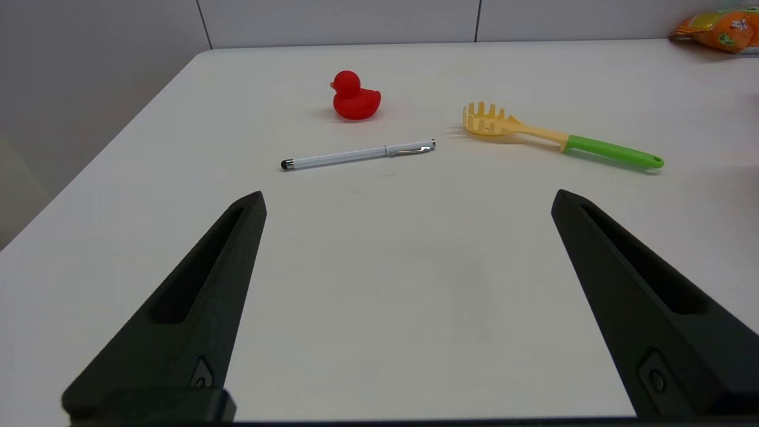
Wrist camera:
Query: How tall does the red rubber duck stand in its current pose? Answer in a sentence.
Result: It's 4.1 cm tall.
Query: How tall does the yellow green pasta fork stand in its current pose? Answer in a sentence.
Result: Its top is 1.5 cm up.
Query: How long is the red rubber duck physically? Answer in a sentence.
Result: I'd put the red rubber duck at 5.2 cm.
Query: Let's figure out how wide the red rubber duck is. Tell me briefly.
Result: About 3.5 cm.
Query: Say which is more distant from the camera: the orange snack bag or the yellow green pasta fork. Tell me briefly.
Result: The orange snack bag, I'd say.
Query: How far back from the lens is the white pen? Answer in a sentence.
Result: Its depth is about 35.4 cm.
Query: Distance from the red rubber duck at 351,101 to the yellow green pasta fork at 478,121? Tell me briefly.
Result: ~12.8 cm
